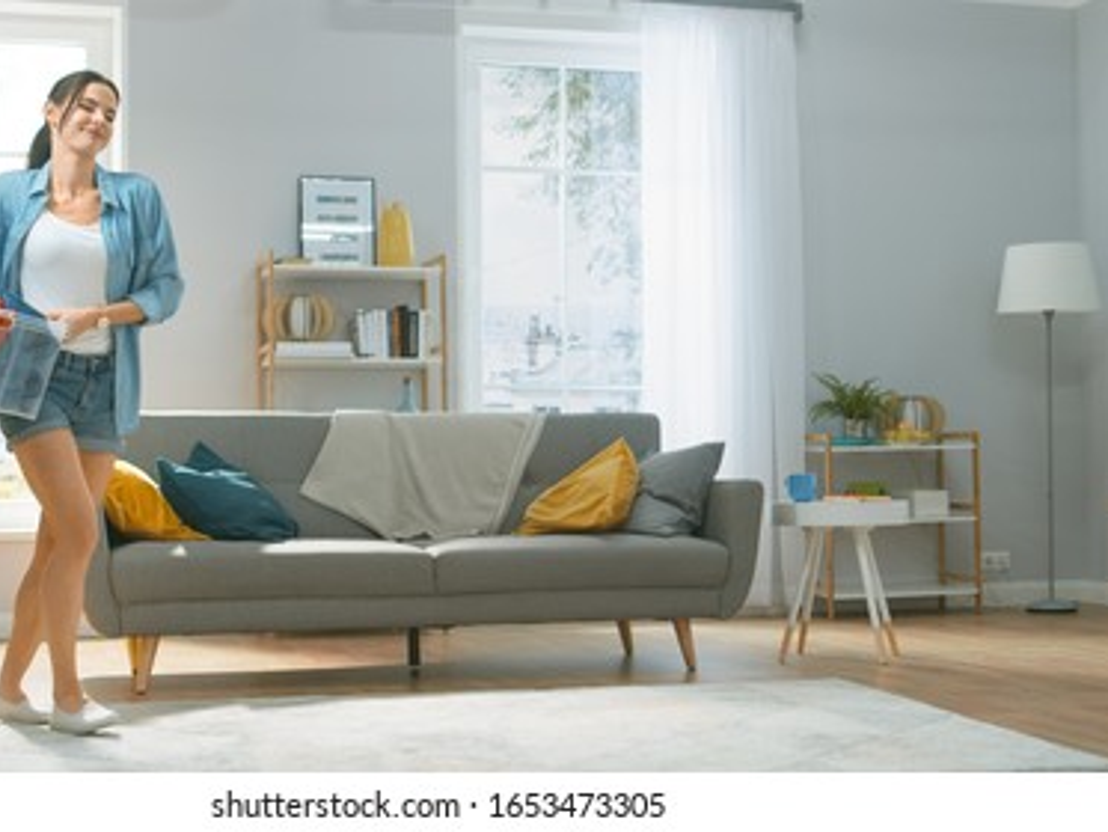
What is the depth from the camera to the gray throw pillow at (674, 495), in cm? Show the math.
Edges: (624, 531), (723, 443)
Physical size across the view ≈ 40.5 cm
Size in pixels = √((723 - 624)² + (531 - 443)²) = 132 px
Focal length ≈ 1520 px
Distance from the camera = focal length × physical size / size in pixels = 1520 × 40.5 / 132 = 466.4 cm
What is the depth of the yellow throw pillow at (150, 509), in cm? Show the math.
Edges: (117, 460), (193, 541)
Physical size across the view ≈ 31.2 cm
Size in pixels = √((193 - 117)² + (541 - 460)²) = 111 px
Distance from the camera = focal length × physical size / size in pixels = 1520 × 31.2 / 111 = 427.2 cm
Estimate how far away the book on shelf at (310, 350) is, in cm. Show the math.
Edges: (274, 349), (352, 350)
Physical size across the view ≈ 29.6 cm
Size in pixels = √((352 - 274)² + (350 - 349)²) = 78 px
Distance from the camera = focal length × physical size / size in pixels = 1520 × 29.6 / 78 = 576.8 cm
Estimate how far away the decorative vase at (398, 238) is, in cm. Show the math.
Edges: (395, 201), (395, 267)
Physical size across the view ≈ 26.0 cm
Size in pixels = 267 - 201 = 66 px
Distance from the camera = focal length × physical size / size in pixels = 1520 × 26.0 / 66 = 598.8 cm
